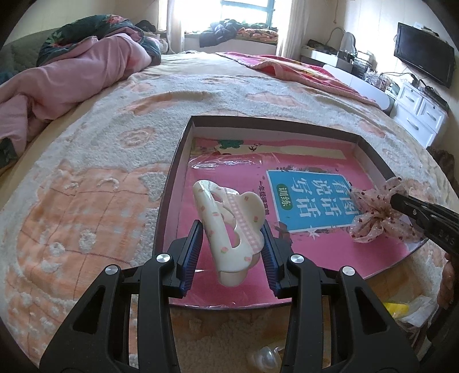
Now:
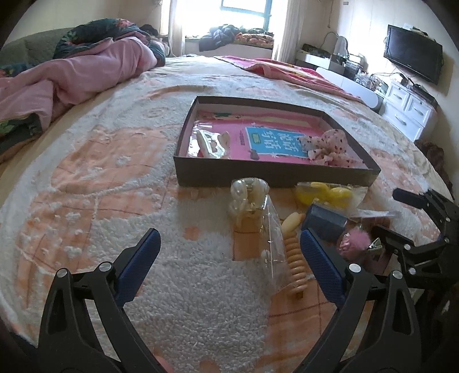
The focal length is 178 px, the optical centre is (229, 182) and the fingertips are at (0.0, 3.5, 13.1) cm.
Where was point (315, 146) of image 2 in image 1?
[368, 207]
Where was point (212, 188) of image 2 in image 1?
[222, 314]
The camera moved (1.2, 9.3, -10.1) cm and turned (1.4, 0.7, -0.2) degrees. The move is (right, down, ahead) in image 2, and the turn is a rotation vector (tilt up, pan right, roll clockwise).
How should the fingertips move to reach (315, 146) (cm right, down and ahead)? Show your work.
Match in image 1: (368, 207)
Lens distortion: too large to triangulate
Depth ≈ 25.5 cm
Right of the camera ≈ 13.9 cm
Down from the camera ≈ -5.8 cm
From the fingertips = (right, down, depth) − fingertips = (13.9, -5.8, 25.5) − (0.0, 3.5, 13.1) = (13.9, -9.3, 12.4) cm
Between the fingers? no
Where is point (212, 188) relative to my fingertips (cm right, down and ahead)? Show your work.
Match in image 1: (222, 314)
Lens distortion: too large to triangulate
Depth ≈ 20.0 cm
Right of the camera = (x − centre x) × depth / focal length = (212 − 229) × 20.0 / 178 = -1.9 cm
Down from the camera = (y − centre y) × depth / focal length = (188 − 182) × 20.0 / 178 = 0.7 cm
From the fingertips = (right, down, depth) − fingertips = (-1.9, 0.7, 20.0) − (0.0, 3.5, 13.1) = (-1.9, -2.8, 6.9) cm
Between the fingers? no
